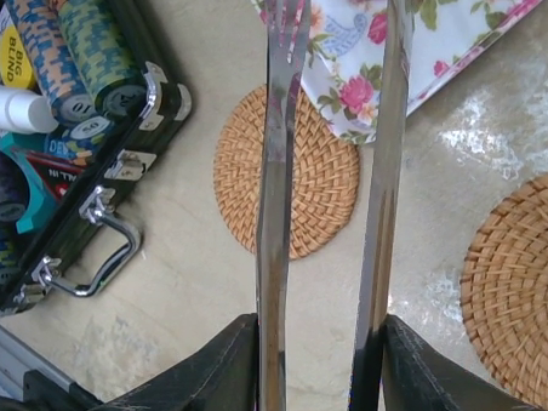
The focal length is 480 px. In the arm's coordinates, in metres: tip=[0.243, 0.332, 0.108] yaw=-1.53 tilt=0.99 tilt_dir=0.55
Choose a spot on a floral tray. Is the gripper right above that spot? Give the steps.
Floral tray: at (464, 7)
Spot straight below the gripper: (438, 299)
Gap right in the picture ≈ 0.015 m
Gap up in the picture ≈ 0.124 m
Picture right, in the arm's axes = (cos(yaw), sin(yaw)) = (cos(-1.53), sin(-1.53)) = (0.041, -0.999)
Picture up, in the arm's axes = (-sin(yaw), cos(yaw)) = (0.999, 0.041)
Move = gap right · picture right + gap up · picture up = 0.015 · (0.041, -0.999) + 0.124 · (0.999, 0.041) = (0.124, -0.010) m
New position = tip + move = (0.243, 0.332) + (0.124, -0.010) = (0.367, 0.322) m
Distance to move = √(0.124² + (-0.010)²) = 0.124 m
Lined up (within 0.02 m)? 0.124 ≥ 0.02, so no
